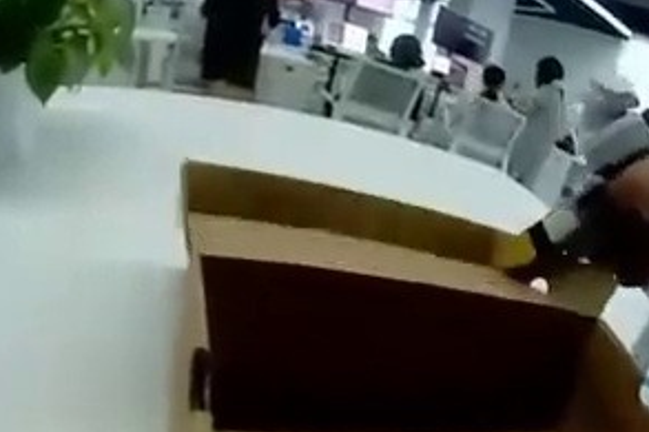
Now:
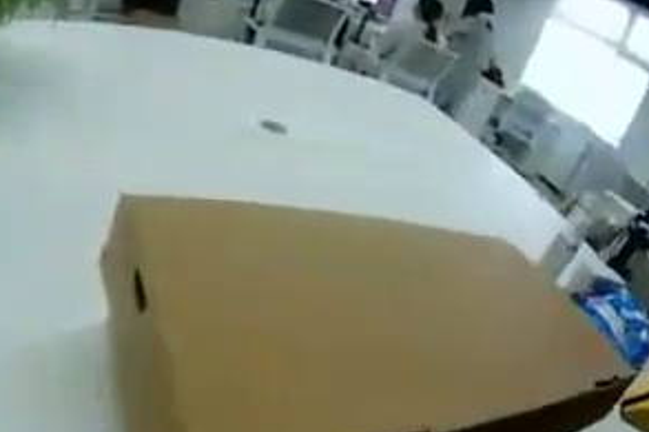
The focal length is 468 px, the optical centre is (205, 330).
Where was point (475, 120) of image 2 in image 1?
[550, 191]
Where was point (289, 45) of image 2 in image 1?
[365, 119]
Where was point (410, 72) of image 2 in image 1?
[481, 139]
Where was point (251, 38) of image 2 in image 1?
[328, 112]
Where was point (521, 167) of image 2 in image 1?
hidden
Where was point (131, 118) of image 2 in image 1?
hidden
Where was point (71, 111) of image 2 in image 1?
[141, 183]
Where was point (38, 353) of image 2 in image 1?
out of view
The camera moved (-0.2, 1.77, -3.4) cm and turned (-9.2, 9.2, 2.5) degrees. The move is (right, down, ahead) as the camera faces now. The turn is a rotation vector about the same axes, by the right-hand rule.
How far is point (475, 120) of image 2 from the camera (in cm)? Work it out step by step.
Same point in image 1: (550, 191)
Lens distortion: too large to triangulate
Estimated depth ≈ 329.6 cm
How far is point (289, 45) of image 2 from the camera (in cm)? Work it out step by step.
Same point in image 1: (365, 119)
Lens distortion: too large to triangulate
Estimated depth ≈ 234.8 cm
